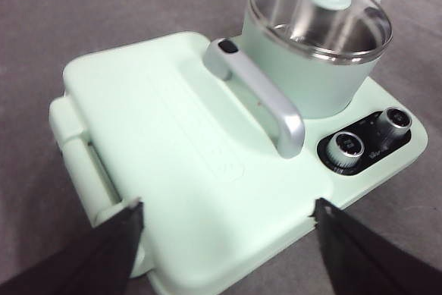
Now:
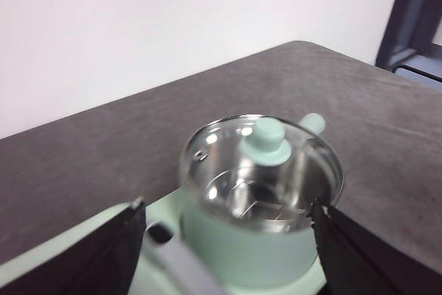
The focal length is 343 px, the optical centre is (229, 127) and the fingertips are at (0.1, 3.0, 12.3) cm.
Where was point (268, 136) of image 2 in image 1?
out of view
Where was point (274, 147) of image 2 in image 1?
out of view
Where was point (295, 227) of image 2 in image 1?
[342, 60]
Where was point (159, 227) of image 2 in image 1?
[227, 42]
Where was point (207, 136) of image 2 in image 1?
out of view
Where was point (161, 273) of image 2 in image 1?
[225, 82]
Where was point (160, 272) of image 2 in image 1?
[224, 81]
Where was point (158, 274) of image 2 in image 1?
[222, 82]
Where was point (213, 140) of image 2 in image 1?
out of view
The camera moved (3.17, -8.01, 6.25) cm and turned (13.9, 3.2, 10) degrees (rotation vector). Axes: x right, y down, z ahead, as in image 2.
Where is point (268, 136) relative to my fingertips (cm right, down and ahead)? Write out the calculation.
In image 1: out of view, so can't triangulate
Depth by eye ≈ 31.1 cm
Right of the camera = (x - centre x) * depth / focal length = (268 - 229) * 31.1 / 343 = 3.5 cm
Down from the camera = (y - centre y) * depth / focal length = (136 - 127) * 31.1 / 343 = 0.8 cm
Offset = (right, down, depth) - fingertips = (3.5, 0.8, 31.1) - (0.1, 3.0, 12.3) = (3.4, -2.2, 18.8) cm
Would closing now pinch that exact spot? no
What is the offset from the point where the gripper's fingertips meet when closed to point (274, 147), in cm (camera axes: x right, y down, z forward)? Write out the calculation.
In image 1: out of view, so can't triangulate
Depth by eye ≈ 31.7 cm
Right of the camera = (x - centre x) * depth / focal length = (274 - 229) * 31.7 / 343 = 4.2 cm
Down from the camera = (y - centre y) * depth / focal length = (147 - 127) * 31.7 / 343 = 1.8 cm
Offset = (right, down, depth) - fingertips = (4.2, 1.8, 31.7) - (0.1, 3.0, 12.3) = (4.1, -1.2, 19.4) cm
Would closing now pinch that exact spot? no
